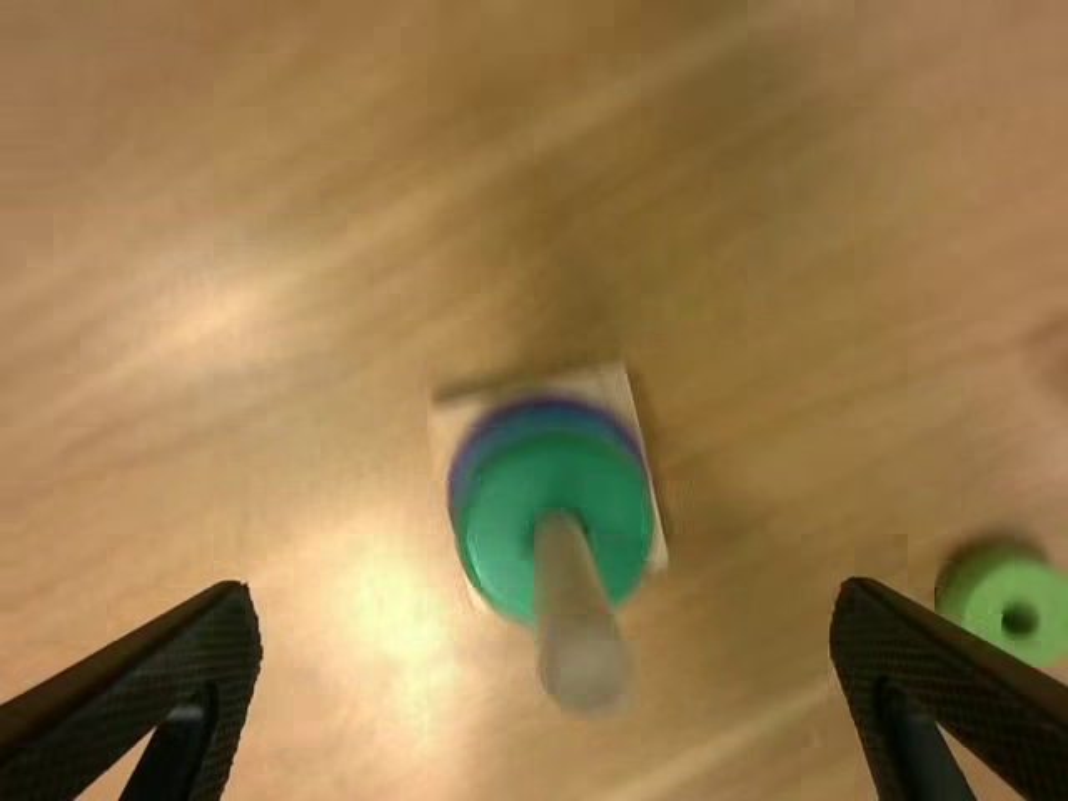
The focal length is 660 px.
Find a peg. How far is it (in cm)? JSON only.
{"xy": [576, 609], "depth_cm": 11.0}
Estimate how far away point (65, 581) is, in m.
0.279
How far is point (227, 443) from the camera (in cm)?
27.8
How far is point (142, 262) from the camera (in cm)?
27.3
